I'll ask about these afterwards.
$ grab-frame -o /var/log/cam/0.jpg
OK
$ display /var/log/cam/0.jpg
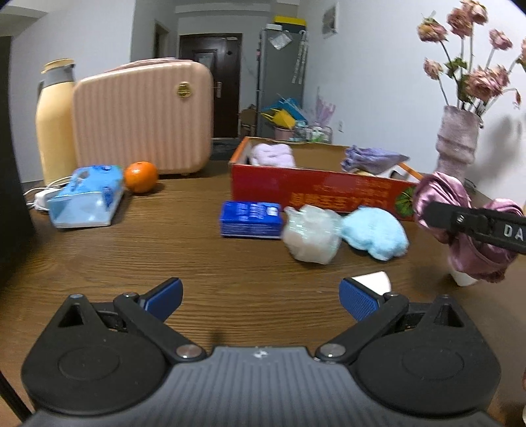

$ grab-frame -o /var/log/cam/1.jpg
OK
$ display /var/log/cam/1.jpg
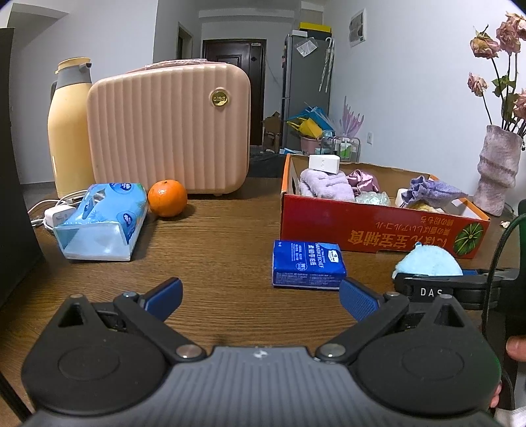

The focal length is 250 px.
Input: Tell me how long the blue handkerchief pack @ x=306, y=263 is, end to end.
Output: about 7.2 centimetres
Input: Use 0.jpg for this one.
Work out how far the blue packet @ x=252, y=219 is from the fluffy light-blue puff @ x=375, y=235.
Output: about 14.7 centimetres
